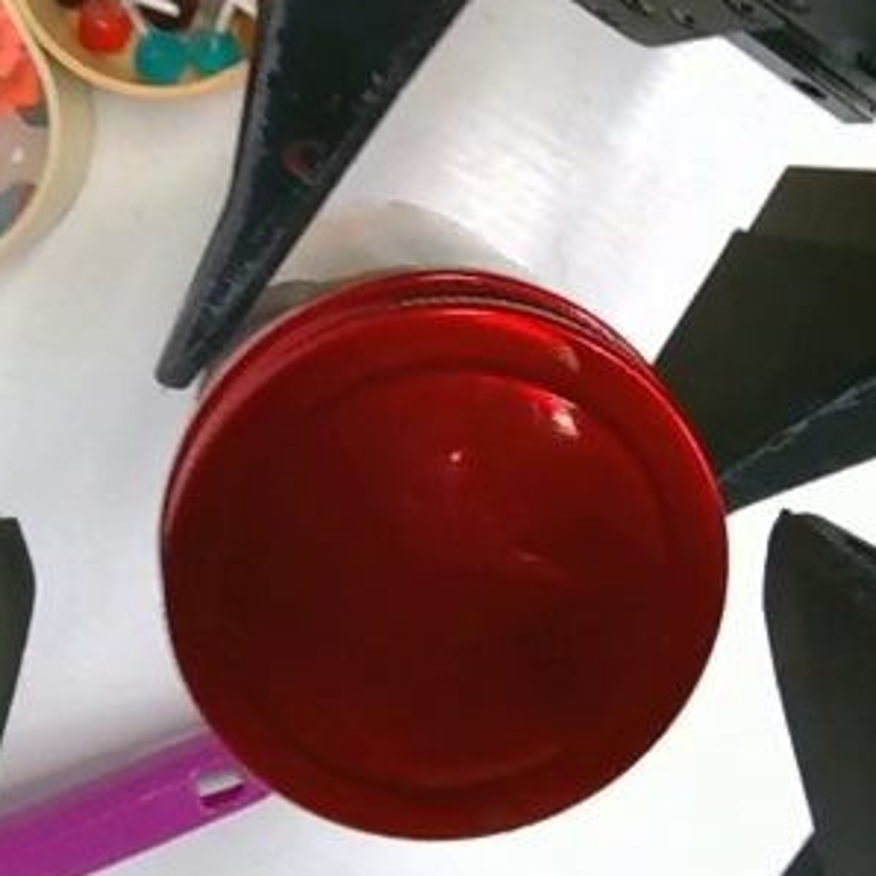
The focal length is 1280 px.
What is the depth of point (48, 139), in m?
0.311
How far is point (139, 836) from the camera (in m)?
0.361
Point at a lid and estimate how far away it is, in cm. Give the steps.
Location: (442, 548)
Opposite edges: (199, 391), (675, 721)
Apparent size = √((675 − 199)² + (721 − 391)²) = 579 px
Physical size ≈ 6.3 cm
Depth = focal length × physical size / apparent size = 1280 × 6.3 / 579 = 13.9 cm
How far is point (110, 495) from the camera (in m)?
0.370
